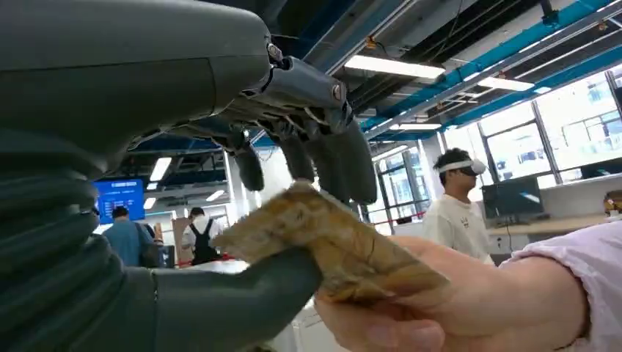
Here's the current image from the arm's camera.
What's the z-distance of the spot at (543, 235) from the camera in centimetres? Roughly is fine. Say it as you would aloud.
Two hundred thirteen centimetres
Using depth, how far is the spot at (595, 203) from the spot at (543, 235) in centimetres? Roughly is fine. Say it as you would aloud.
Forty-four centimetres
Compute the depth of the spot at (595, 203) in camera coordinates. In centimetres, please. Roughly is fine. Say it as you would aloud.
Two hundred seventeen centimetres
